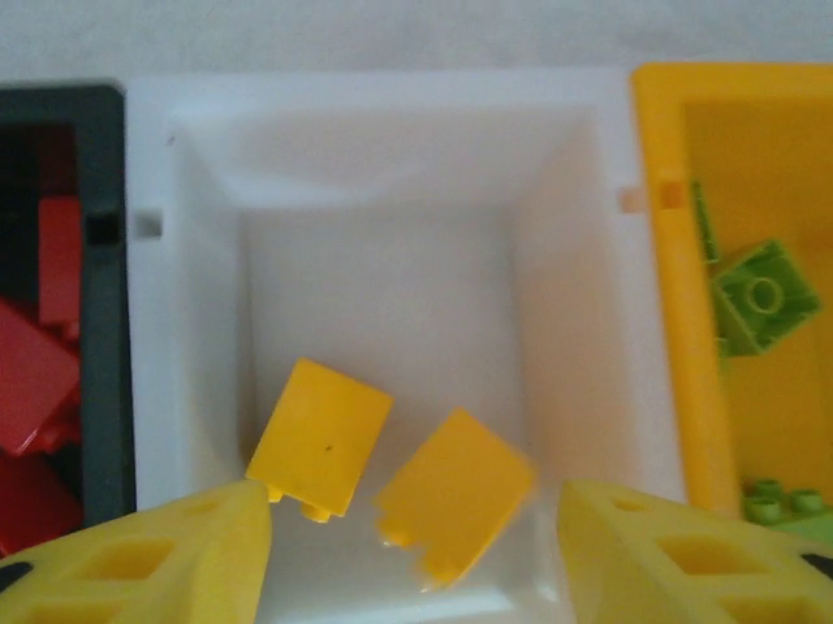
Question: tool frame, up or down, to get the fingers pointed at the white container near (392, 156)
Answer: Move the gripper up.

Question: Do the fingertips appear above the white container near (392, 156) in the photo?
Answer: No.

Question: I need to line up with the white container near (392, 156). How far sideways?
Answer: 0.5 centimetres left.

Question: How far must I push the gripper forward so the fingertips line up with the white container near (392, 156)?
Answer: Around 8.2 centimetres forward.

